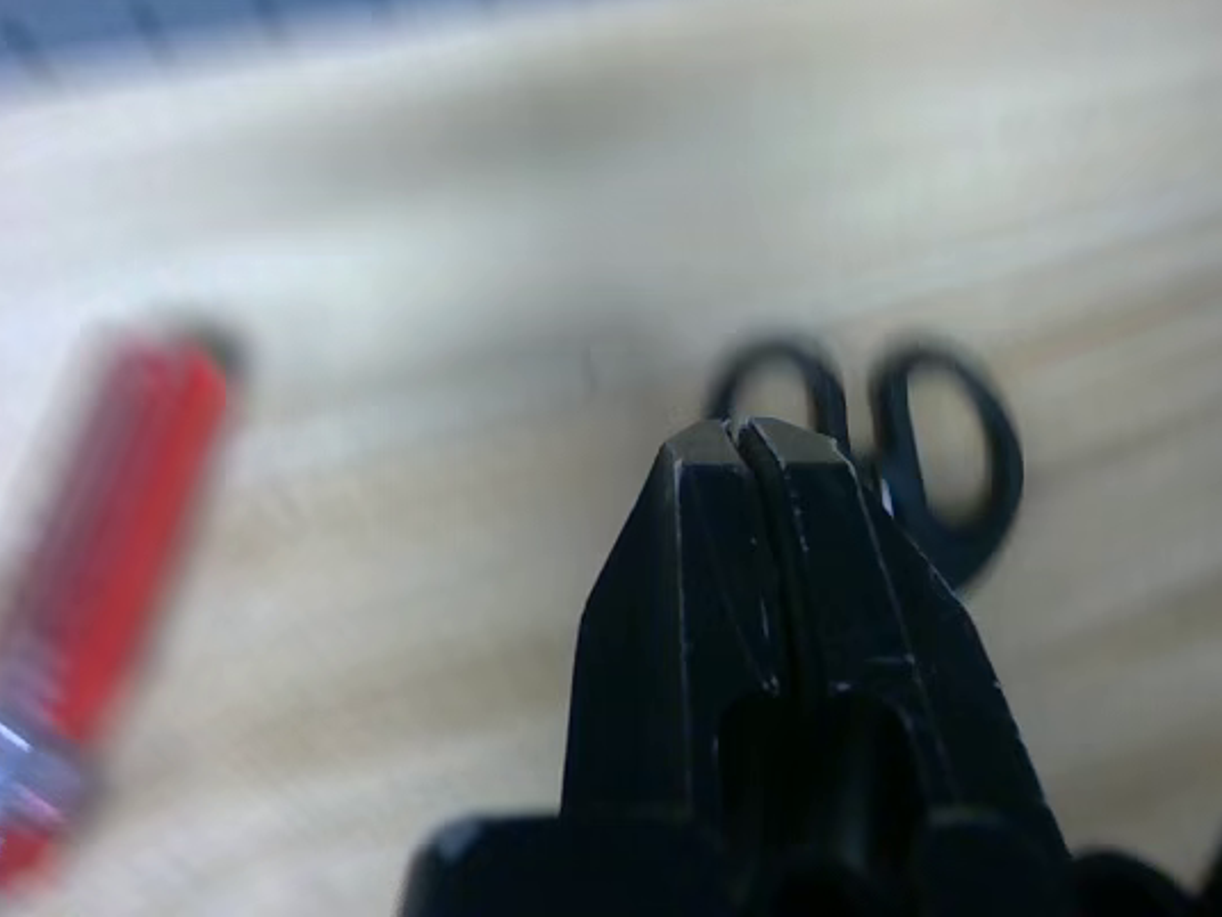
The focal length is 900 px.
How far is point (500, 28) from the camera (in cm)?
21.3
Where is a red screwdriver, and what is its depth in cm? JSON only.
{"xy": [96, 598], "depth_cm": 15.0}
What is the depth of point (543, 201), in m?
0.197
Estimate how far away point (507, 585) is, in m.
0.164
